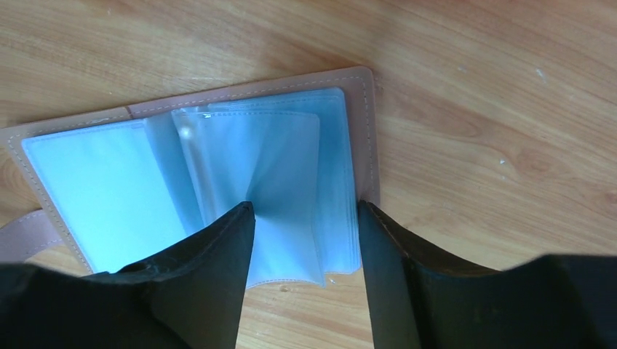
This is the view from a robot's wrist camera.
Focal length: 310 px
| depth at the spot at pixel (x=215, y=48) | 12 centimetres. |
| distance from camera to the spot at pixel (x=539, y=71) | 13 centimetres. |
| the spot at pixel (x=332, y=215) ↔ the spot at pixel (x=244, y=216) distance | 4 centimetres. |
